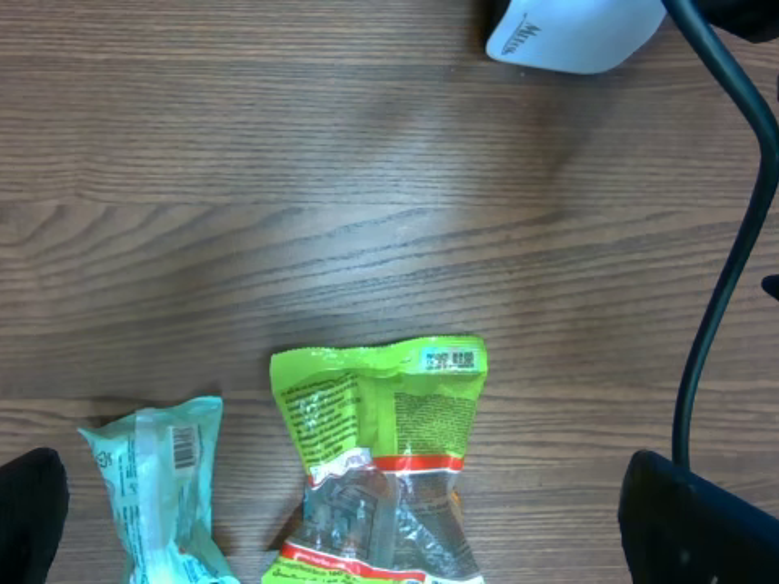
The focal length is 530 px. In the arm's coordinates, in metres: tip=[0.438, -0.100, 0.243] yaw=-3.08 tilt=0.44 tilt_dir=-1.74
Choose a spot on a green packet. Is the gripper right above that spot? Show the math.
Green packet: at (378, 403)
Where the gripper would land: (292, 333)
Error right in the image ≈ 0.052 m
Error up in the image ≈ -0.039 m
Image right, in the arm's axes = (cos(yaw), sin(yaw)) = (cos(-3.08), sin(-3.08)) = (-0.998, -0.062)
Image up, in the arm's axes = (-sin(yaw), cos(yaw)) = (0.062, -0.998)
Move = error right · image right + error up · image up = 0.052 · (-0.998, -0.062) + (-0.039) · (0.062, -0.998) = (-0.054, 0.036) m
Target = tip + move = (0.438, -0.100) + (-0.054, 0.036) = (0.384, -0.064) m
Length of the move = √((-0.054)² + 0.036²) = 0.065 m
Lined up (within 0.02 m)? 0.065 ≥ 0.02, so no
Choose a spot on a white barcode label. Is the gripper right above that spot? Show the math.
White barcode label: at (443, 359)
Where the gripper would land: (292, 333)
Error right in the image ≈ 0.097 m
Error up in the image ≈ -0.016 m
Image right, in the arm's axes = (cos(yaw), sin(yaw)) = (cos(-3.08), sin(-3.08)) = (-0.998, -0.062)
Image up, in the arm's axes = (-sin(yaw), cos(yaw)) = (0.062, -0.998)
Move = error right · image right + error up · image up = 0.097 · (-0.998, -0.062) + (-0.016) · (0.062, -0.998) = (-0.098, 0.010) m
Target = tip + move = (0.438, -0.100) + (-0.098, 0.010) = (0.340, -0.090) m
Length of the move = √((-0.098)² + 0.010²) = 0.099 m
Lined up (within 0.02 m)? 0.099 ≥ 0.02, so no
